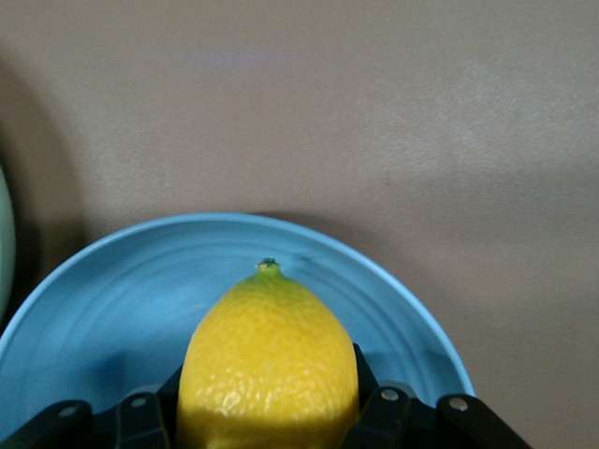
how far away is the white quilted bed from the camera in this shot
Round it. not found
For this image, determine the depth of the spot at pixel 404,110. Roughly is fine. 145mm
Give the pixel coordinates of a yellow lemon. 270,366
